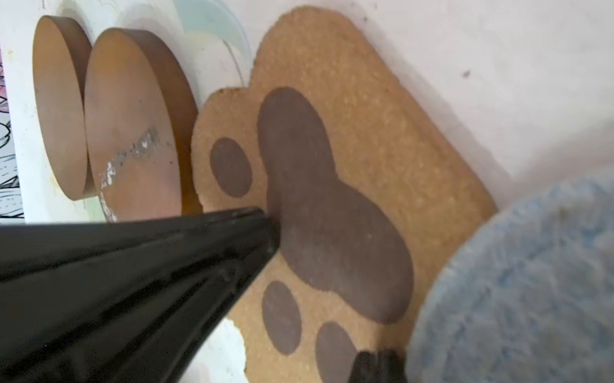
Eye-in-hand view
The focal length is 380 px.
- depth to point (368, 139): 8.9 centimeters
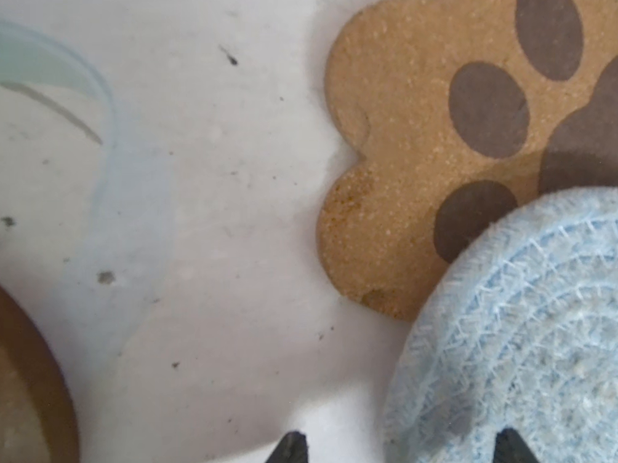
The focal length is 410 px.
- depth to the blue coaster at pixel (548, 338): 9.5 centimeters
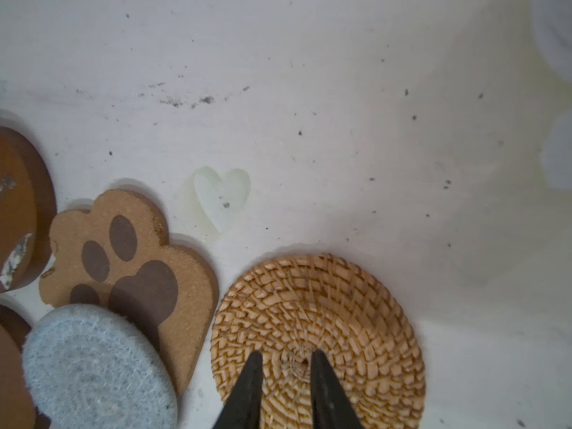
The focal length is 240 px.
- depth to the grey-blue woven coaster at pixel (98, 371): 13.7 centimeters
